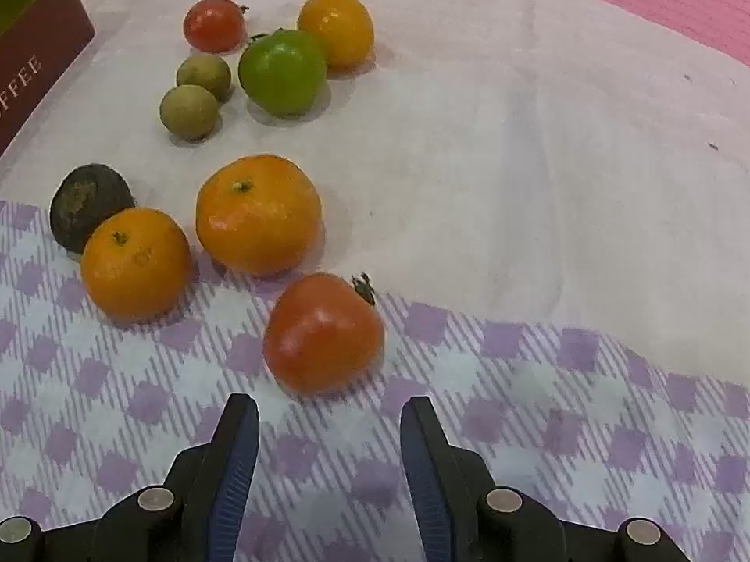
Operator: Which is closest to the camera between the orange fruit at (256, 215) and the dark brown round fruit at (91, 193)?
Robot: the orange fruit
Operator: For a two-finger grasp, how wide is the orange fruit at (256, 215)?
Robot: 3.9 cm
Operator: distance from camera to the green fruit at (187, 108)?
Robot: 18.4 cm
